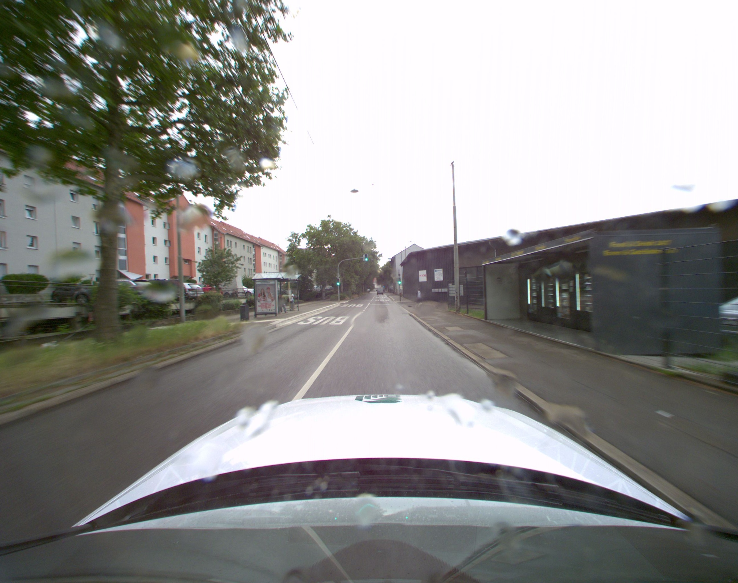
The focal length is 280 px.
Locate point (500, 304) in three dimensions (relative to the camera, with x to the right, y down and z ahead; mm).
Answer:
(5397, 619, 11770)

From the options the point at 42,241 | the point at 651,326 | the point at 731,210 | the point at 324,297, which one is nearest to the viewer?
the point at 651,326

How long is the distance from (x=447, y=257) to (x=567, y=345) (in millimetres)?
22722

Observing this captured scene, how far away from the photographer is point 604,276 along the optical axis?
18.7 ft

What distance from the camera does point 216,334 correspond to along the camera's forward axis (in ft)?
28.4

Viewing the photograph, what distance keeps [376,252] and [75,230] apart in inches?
2052

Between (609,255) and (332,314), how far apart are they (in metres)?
14.7

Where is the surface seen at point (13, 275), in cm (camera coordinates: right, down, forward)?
(-2961, -113, 2267)

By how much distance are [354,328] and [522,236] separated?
18.7 meters

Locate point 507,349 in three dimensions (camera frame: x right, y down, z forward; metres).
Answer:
(3.15, 1.38, 6.50)

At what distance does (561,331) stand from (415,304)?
21316mm

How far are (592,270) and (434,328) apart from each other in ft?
18.5

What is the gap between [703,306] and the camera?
5687mm

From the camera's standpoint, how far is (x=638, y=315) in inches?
224

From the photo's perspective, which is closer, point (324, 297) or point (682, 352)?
point (682, 352)

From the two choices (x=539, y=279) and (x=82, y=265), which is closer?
(x=539, y=279)

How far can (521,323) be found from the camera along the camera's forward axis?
38.6 feet

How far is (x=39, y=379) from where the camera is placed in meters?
4.26

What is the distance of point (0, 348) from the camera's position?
8.31 metres

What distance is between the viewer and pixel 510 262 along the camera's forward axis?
11.6 m

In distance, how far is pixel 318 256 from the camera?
44.5 m

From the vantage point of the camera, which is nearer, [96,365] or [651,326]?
[96,365]

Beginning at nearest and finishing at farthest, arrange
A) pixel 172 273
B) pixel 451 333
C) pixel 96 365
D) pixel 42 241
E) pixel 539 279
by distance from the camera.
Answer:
pixel 96 365
pixel 451 333
pixel 539 279
pixel 42 241
pixel 172 273
